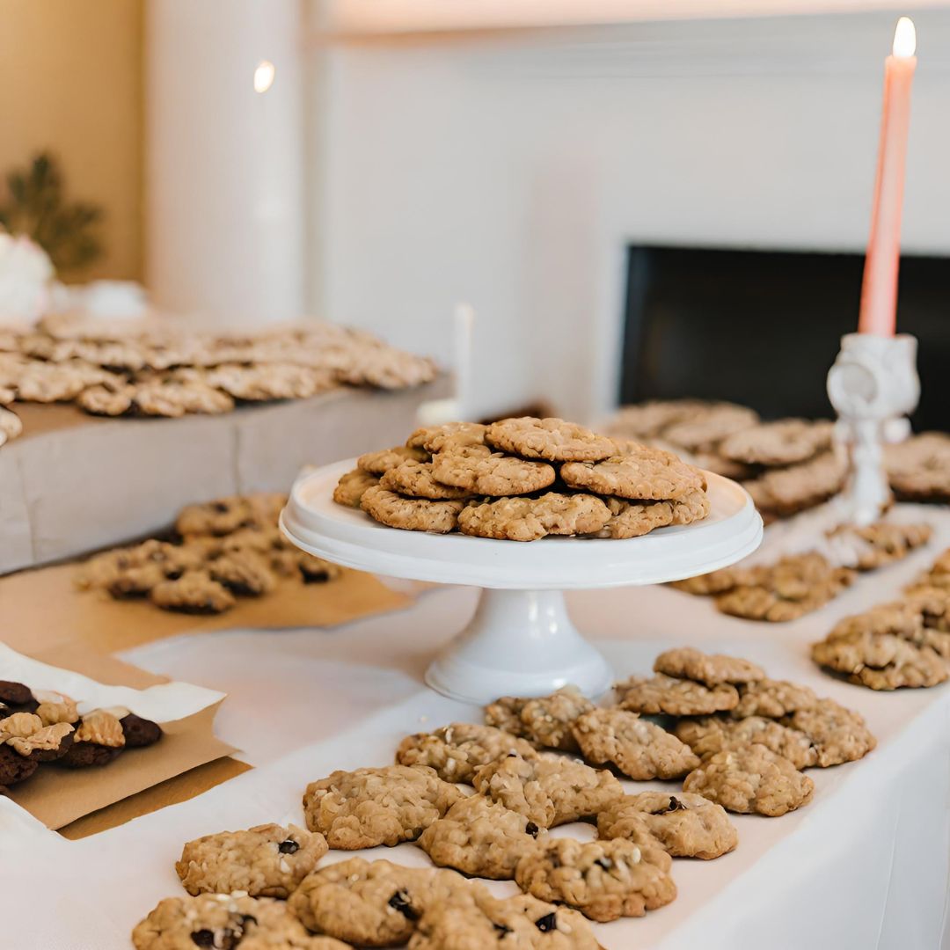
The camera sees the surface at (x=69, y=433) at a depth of 1.3 m.
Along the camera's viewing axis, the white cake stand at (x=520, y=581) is 1.0 m out.
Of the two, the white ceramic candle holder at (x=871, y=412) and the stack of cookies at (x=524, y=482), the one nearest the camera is the stack of cookies.
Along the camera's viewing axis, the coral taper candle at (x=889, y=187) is 1.3 m out.
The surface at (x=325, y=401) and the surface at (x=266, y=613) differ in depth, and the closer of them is the surface at (x=266, y=613).
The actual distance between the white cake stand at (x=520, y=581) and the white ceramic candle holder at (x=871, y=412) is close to 0.5 m.
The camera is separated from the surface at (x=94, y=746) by 1.0 m.
